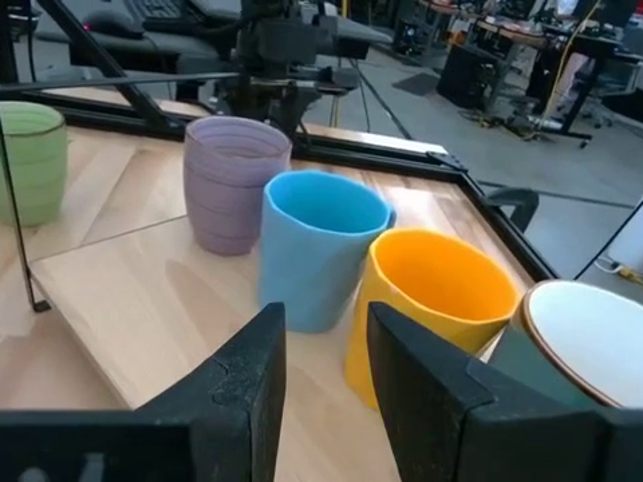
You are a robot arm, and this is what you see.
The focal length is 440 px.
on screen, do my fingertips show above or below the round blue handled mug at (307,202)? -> below
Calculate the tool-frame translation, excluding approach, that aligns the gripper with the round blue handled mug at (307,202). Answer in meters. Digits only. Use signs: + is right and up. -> 0.001, -0.032
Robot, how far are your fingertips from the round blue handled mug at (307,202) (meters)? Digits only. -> 0.231
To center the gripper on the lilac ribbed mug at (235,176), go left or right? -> left
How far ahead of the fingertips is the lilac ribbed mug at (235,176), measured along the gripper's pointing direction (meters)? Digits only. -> 0.224
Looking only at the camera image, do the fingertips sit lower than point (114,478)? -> no
